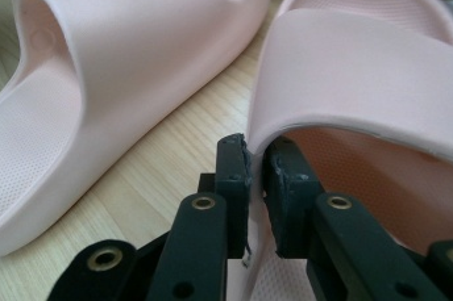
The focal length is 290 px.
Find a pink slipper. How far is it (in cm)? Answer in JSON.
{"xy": [125, 46], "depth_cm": 13.6}
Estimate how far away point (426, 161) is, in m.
0.118
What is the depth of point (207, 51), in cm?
17.2
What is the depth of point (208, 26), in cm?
16.2
